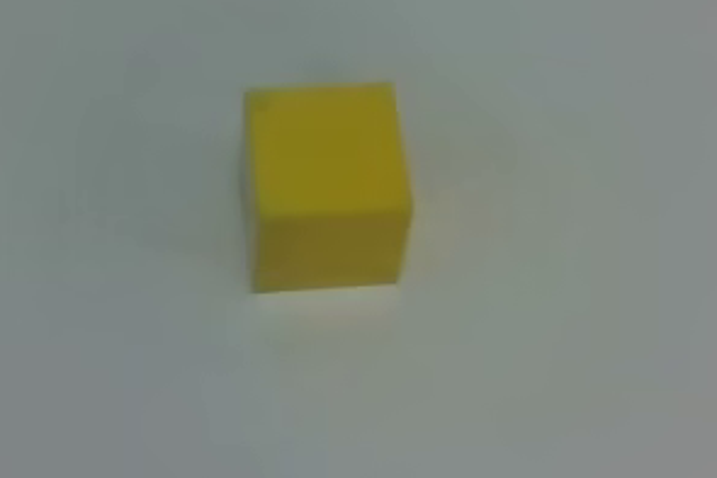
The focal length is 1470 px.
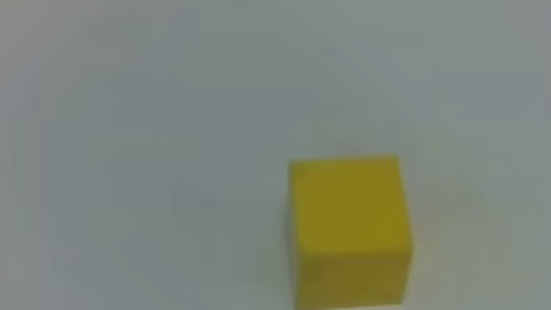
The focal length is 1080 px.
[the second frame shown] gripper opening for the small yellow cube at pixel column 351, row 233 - 4.1 centimetres.
